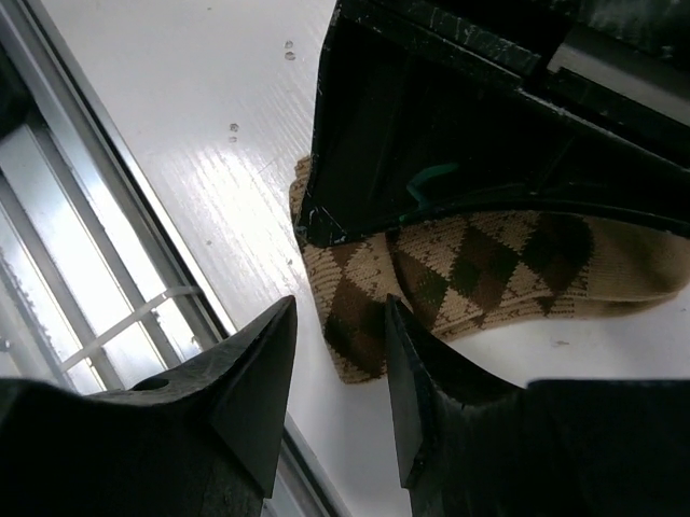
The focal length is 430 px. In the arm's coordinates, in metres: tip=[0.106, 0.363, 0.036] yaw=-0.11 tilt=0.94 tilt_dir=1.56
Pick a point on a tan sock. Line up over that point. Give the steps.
Tan sock: at (470, 274)
Where the gripper would land: (338, 309)
Offset right in the picture ≈ 0.047 m
Offset up in the picture ≈ 0.012 m
Picture right, in the arm's axes = (cos(yaw), sin(yaw)) = (cos(-0.11), sin(-0.11)) = (0.994, -0.110)
Picture up, in the arm's axes = (-sin(yaw), cos(yaw)) = (0.110, 0.994)
Move = offset right × picture right + offset up × picture up = 0.047 × (0.994, -0.110) + 0.012 × (0.110, 0.994) = (0.048, 0.007) m
New position = tip + move = (0.106, 0.363) + (0.048, 0.007) = (0.154, 0.370) m
Distance to move = √(0.048² + 0.007²) = 0.049 m
Lined up before moving (within 0.02 m)? 0.049 ≥ 0.02, so no
